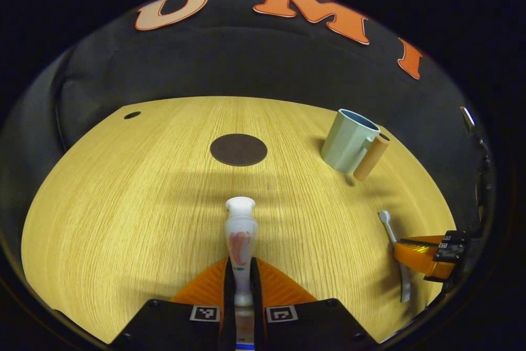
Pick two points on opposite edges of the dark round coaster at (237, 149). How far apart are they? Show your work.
True size ≈ 10.7 cm
Edges: (209, 150), (267, 150)
Apparent size = 267 - 209 = 58 px
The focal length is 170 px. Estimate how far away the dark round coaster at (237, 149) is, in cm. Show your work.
Depth = focal length · true size / apparent size = 170 · 10.7 / 58 = 31.4 cm
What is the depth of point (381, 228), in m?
0.203
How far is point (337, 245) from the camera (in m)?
0.186
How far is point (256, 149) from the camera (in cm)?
30.2
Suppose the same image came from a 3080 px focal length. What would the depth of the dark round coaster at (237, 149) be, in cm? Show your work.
Depth = focal length · true size / apparent size = 3080 · 10.7 / 58 = 568.2 cm
